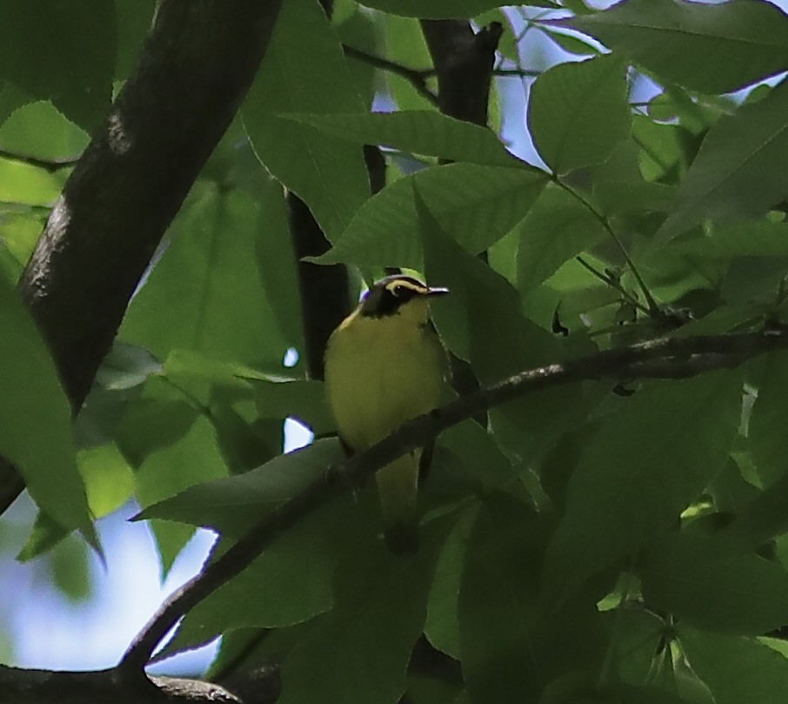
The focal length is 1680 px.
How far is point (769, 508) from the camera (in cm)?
66.0
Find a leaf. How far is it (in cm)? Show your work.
Position in the image: (496, 340)
Endpoints: (417, 194), (550, 439)
Apparent size = sqrt((550 - 417)^2 + (439 - 194)^2) = 279 px
True size: about 11.1 cm
Distance = focal length * true size / apparent size = 1680 * 11.1 / 279 = 66.8 cm
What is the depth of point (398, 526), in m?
0.687
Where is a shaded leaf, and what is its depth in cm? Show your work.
Position in the image: (451, 207)
Endpoints: (317, 259), (545, 179)
Apparent size = sqrt((545 - 317)^2 + (259 - 179)^2) = 242 px
True size: about 10.1 cm
Distance = focal length * true size / apparent size = 1680 * 10.1 / 242 = 70.1 cm
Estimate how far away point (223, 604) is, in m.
0.684
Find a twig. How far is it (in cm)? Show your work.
Position in the image: (618, 244)
Endpoints: (556, 174), (662, 317)
Apparent size = sqrt((662 - 556)^2 + (317 - 174)^2) = 178 px
True size: about 8.0 cm
Distance = focal length * true size / apparent size = 1680 * 8.0 / 178 = 75.5 cm
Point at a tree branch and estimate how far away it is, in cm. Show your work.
Position in the image: (443, 419)
Endpoints: (124, 659), (782, 330)
Apparent size = sqrt((782 - 124)^2 + (659 - 330)^2) = 736 px
True size: about 27.7 cm
Distance = focal length * true size / apparent size = 1680 * 27.7 / 736 = 63.2 cm
